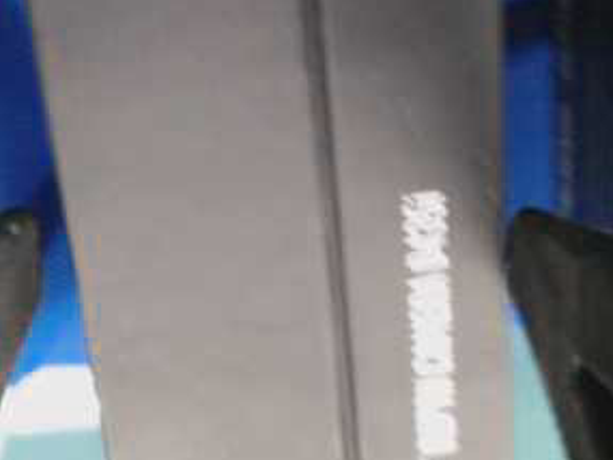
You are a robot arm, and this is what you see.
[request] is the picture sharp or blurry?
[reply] pretty blurry
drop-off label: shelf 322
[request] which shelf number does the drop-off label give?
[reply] shelf 322
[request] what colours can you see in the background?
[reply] it's mostly bright blue, with some white and pale teal near the bottom.
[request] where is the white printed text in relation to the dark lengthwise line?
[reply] the white text is to the right of the dark line.
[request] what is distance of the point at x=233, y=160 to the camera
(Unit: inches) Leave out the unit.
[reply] 5.8
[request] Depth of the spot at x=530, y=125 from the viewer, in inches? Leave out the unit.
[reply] 9.6
